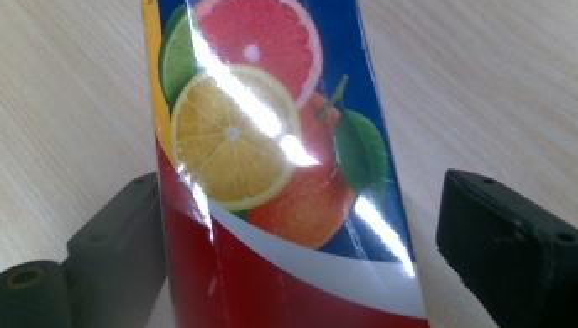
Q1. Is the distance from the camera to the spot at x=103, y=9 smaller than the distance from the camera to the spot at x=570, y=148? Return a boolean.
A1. false

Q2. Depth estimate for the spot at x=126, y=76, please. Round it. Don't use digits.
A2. fourteen centimetres

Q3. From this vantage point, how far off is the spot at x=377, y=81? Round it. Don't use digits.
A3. thirteen centimetres

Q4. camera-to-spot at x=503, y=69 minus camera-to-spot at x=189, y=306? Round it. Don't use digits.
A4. five centimetres

